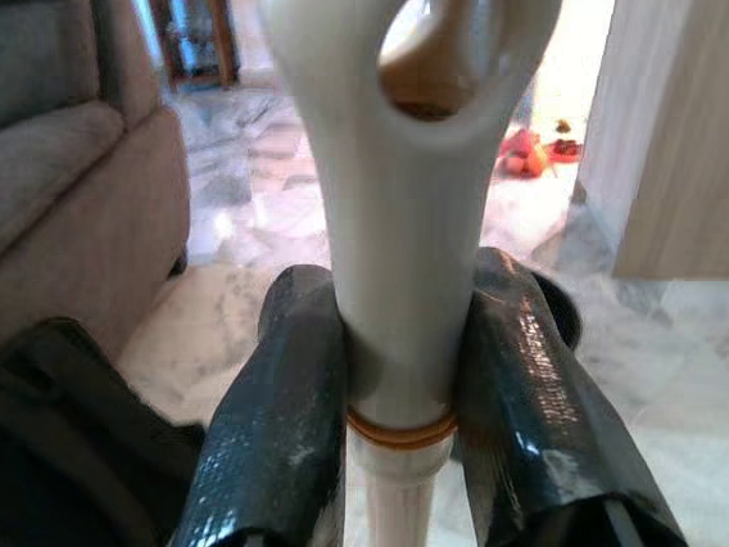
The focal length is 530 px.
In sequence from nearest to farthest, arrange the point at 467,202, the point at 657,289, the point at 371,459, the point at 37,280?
the point at 467,202
the point at 371,459
the point at 37,280
the point at 657,289

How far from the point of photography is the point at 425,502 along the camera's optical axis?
0.123 metres

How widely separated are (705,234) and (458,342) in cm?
135.9

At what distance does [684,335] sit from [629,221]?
0.275 metres

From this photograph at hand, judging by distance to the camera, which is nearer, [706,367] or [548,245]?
[706,367]

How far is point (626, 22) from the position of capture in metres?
1.228

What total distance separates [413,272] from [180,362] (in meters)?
1.165

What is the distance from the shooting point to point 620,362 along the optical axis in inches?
42.60

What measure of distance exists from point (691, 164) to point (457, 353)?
1247 mm

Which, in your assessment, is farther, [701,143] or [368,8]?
[701,143]

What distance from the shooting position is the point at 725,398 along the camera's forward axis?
1.001 meters

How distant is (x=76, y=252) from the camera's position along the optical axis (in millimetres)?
873

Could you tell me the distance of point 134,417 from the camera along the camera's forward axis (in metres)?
0.820

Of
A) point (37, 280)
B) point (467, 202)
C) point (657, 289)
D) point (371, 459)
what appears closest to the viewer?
point (467, 202)

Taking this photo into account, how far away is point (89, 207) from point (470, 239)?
3.155 ft

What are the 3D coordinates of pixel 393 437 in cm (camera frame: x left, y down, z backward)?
(-0.5, 2.8, -9.1)

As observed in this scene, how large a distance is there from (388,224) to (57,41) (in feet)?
3.469

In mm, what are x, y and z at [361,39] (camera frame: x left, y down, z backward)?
(0, -36, -79)

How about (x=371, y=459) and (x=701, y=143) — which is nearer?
(x=371, y=459)

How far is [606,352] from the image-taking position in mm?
1107

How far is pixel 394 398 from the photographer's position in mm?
86

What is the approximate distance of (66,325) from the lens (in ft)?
2.704

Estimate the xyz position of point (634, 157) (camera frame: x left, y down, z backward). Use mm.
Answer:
(-610, -262, -1180)
